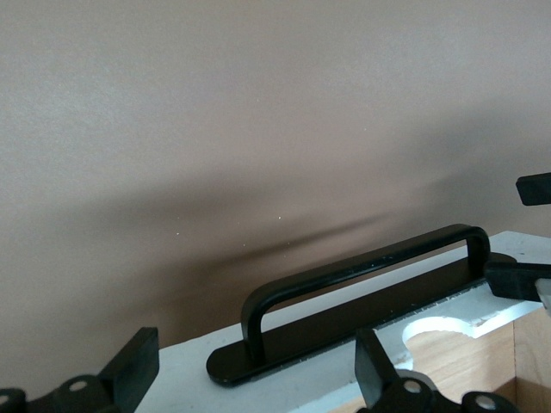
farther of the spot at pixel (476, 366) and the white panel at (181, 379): the spot at pixel (476, 366)
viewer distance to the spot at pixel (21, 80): 232 millimetres
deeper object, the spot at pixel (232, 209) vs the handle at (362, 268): the spot at pixel (232, 209)
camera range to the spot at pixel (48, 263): 255 millimetres
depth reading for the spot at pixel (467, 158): 412 millimetres
